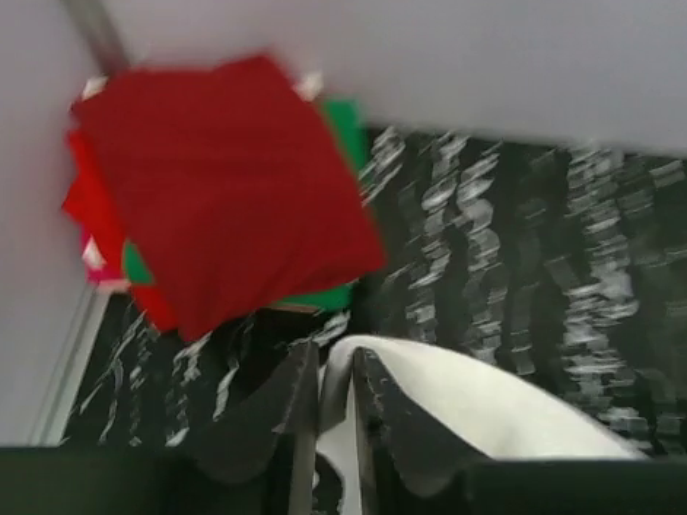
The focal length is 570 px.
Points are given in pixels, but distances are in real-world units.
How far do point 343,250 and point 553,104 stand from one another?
304mm

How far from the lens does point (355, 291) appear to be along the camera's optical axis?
590 mm

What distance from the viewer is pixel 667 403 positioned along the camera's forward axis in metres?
0.525

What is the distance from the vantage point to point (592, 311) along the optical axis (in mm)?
570

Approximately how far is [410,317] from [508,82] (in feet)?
0.860

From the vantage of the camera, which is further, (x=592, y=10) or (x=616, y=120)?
(x=616, y=120)

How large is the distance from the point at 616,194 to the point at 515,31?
8.72 inches

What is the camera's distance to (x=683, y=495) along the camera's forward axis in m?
0.034

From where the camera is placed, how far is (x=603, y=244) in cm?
60.4

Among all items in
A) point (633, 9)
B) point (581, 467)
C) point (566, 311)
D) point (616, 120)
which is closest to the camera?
point (581, 467)

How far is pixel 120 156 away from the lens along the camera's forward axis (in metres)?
0.486

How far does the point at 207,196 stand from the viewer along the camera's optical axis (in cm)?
47.3

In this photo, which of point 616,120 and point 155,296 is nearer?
point 155,296

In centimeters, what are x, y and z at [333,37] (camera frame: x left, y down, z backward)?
(1.0, -21.8, -57.4)

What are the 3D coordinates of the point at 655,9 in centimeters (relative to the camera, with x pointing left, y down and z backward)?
(-26.7, -21.2, -49.3)

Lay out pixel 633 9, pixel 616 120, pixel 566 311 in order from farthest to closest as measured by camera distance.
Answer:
1. pixel 616 120
2. pixel 566 311
3. pixel 633 9

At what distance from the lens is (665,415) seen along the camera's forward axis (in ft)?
1.705

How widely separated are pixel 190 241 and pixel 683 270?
0.494 m

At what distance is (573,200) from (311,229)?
12.73 inches

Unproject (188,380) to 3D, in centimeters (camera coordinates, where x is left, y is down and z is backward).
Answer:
(15.2, 12.1, -55.3)

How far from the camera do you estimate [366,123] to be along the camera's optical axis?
2.252 ft

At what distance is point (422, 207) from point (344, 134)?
0.441 ft

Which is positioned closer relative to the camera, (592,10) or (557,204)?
(592,10)
